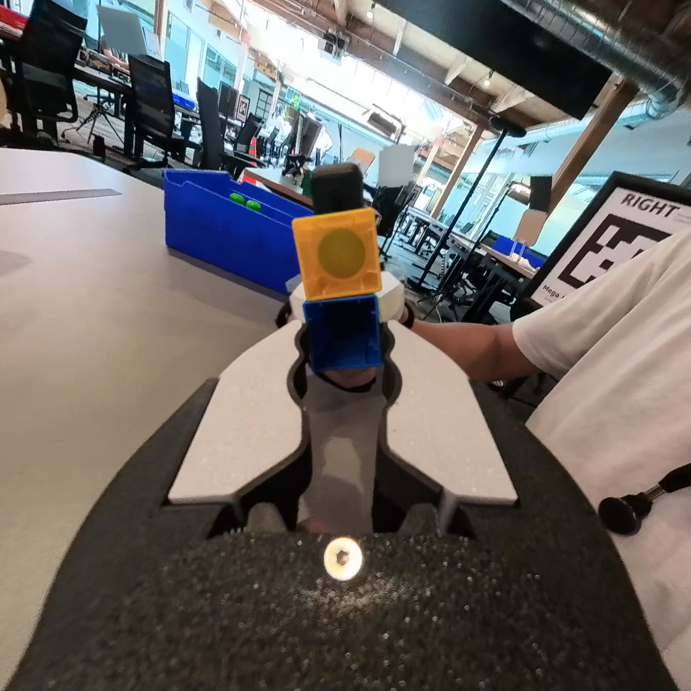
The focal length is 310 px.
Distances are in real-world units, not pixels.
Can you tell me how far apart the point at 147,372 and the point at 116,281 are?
0.154 m

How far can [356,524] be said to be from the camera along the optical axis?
0.215 metres

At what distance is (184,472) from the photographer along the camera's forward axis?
0.066 m

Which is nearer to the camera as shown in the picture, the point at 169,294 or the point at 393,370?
the point at 393,370

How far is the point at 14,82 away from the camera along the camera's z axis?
75.54 inches

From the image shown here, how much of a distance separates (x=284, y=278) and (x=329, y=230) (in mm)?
362

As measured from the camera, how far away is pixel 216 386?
0.294ft

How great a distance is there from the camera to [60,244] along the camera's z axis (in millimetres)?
352

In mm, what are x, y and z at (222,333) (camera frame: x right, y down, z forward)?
(-135, -14, 334)

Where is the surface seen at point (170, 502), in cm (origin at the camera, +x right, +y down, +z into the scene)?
(-3.5, 3.1, 6.1)

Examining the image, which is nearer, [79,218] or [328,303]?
[328,303]

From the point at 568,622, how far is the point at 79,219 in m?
0.584

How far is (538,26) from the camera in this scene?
3.050 m

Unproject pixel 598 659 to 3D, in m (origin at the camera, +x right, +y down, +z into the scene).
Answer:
(0.033, 0.041, 0.039)

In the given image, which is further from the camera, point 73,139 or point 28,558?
point 73,139

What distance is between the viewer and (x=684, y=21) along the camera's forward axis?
8.704ft

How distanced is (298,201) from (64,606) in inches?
73.89

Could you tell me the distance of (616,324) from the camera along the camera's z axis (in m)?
0.366

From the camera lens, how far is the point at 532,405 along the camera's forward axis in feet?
7.580

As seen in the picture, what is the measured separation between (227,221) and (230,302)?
0.387ft

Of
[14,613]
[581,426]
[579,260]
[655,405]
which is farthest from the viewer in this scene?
[579,260]

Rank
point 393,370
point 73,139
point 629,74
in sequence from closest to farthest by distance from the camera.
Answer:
point 393,370 < point 629,74 < point 73,139

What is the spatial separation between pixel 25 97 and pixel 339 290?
121.88 inches
